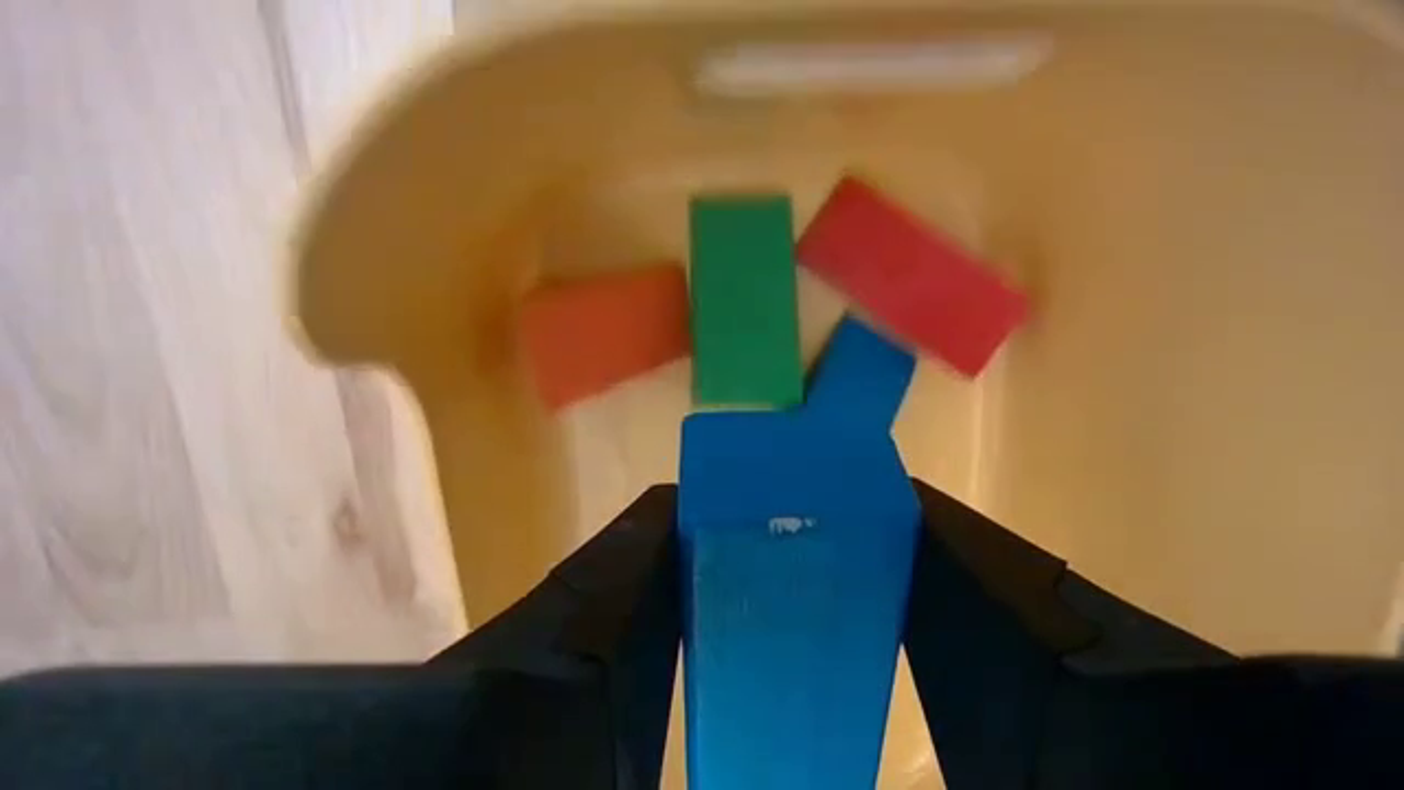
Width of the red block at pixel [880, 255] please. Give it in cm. 3.1 cm
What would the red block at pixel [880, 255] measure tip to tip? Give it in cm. 6.9 cm
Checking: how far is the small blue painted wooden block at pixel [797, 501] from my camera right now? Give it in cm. 8.5 cm
